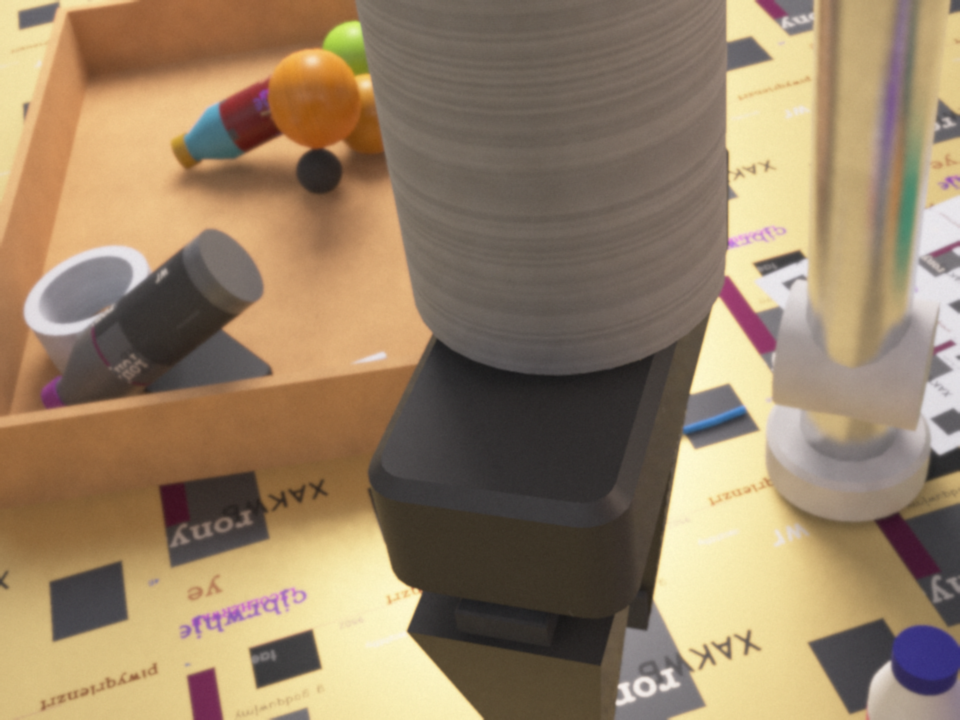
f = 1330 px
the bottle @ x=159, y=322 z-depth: 0.88 metres
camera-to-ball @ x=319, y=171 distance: 1.12 metres
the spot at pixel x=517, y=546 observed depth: 0.21 metres
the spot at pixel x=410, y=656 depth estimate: 0.79 metres
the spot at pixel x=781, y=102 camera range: 1.18 metres
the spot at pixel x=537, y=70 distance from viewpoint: 0.18 metres
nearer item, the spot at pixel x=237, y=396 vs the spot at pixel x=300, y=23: the spot at pixel x=237, y=396
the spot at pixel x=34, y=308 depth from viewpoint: 0.99 metres
